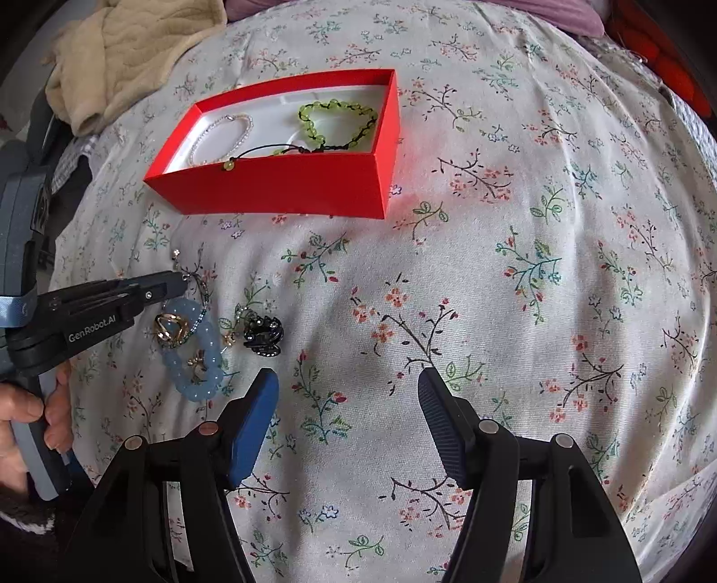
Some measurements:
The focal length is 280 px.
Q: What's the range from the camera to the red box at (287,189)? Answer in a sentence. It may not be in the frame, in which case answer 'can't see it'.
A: In camera coordinates, the red box at (287,189) has a depth of 15.2cm.
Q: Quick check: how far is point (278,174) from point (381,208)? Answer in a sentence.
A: Going straight from point (278,174) to point (381,208) covers 6.2cm.
